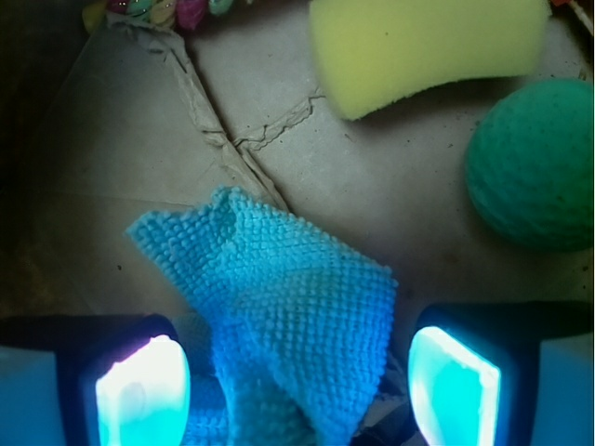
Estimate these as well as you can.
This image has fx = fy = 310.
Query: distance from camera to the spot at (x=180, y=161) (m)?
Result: The depth is 0.103 meters.
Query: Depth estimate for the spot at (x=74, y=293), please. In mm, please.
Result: Its depth is about 119 millimeters.
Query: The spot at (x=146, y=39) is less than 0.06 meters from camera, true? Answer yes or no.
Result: no
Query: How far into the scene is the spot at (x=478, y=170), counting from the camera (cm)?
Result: Looks like 7.1 centimeters.
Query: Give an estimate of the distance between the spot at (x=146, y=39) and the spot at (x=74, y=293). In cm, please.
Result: 9.9 centimeters or so.
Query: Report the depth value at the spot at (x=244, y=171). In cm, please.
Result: The depth is 9.6 centimeters.
